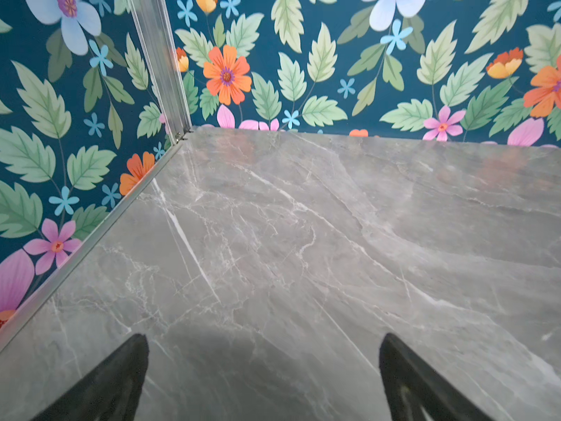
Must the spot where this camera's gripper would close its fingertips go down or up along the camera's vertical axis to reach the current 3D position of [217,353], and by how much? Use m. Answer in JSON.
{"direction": "down", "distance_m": 0.041}

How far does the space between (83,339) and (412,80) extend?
0.493 m

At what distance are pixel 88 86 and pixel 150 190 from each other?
14.6 cm

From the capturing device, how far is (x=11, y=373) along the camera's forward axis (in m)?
0.147

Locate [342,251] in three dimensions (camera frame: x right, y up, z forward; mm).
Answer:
(58, -36, 227)

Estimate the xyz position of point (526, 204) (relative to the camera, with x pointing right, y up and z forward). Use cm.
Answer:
(27.8, 0.6, 28.3)

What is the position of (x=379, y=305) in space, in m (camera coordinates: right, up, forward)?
(0.077, -0.070, 0.189)

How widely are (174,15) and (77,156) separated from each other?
0.259 meters

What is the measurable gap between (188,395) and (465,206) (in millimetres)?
319

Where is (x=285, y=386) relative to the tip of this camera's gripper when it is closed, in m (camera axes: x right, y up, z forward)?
(0.009, -0.052, 0.054)

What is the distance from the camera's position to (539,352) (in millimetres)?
168

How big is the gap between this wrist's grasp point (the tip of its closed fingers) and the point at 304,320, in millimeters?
92

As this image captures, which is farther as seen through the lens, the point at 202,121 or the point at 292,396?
the point at 202,121

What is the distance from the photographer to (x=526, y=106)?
38.0 cm

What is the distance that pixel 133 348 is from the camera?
0.077m

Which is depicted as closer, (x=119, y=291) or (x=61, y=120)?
(x=119, y=291)

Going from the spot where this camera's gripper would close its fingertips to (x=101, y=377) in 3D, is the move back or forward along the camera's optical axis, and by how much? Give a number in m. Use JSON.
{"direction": "back", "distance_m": 0.029}

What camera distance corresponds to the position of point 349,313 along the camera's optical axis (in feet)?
0.602

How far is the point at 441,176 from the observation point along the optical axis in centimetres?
31.9

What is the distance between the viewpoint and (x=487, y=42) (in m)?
0.342

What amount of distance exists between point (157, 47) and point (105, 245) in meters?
0.322

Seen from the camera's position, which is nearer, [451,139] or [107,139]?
[107,139]

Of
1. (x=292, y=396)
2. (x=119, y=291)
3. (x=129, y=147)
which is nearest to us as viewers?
(x=292, y=396)

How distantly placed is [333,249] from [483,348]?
120 millimetres

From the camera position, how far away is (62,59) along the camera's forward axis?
0.833 ft

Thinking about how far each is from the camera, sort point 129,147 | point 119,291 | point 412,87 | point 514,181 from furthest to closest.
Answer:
1. point 412,87
2. point 129,147
3. point 514,181
4. point 119,291

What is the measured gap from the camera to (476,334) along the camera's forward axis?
17.5 cm
